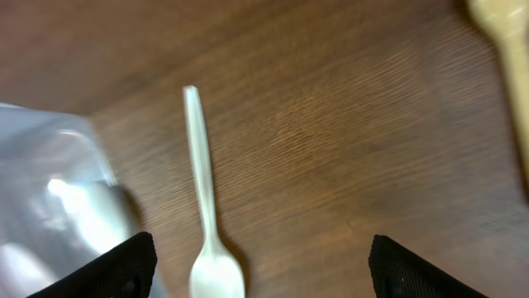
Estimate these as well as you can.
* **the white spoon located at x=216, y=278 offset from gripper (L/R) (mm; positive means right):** -32
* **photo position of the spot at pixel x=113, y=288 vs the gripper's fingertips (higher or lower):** lower
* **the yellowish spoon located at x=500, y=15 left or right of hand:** right
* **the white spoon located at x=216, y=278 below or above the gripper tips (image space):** below
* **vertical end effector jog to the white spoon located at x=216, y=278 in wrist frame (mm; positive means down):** 86
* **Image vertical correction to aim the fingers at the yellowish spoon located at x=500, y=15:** up
